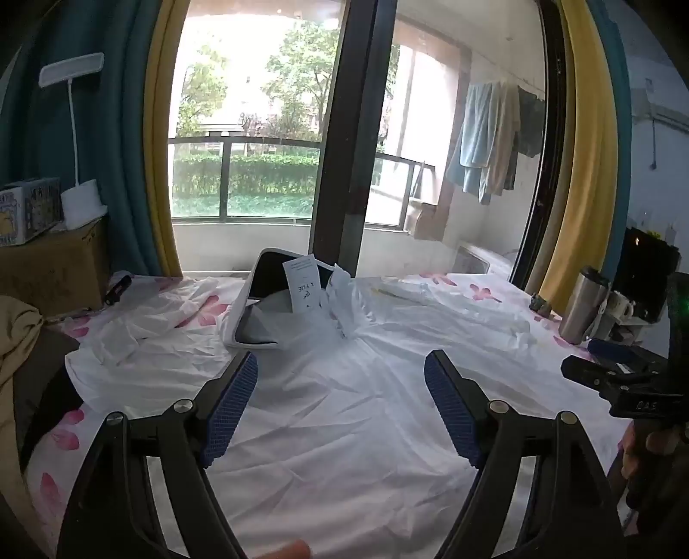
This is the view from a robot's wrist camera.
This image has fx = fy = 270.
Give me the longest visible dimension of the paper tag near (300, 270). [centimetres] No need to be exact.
About 8cm

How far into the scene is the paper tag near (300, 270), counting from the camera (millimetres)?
About 405mm

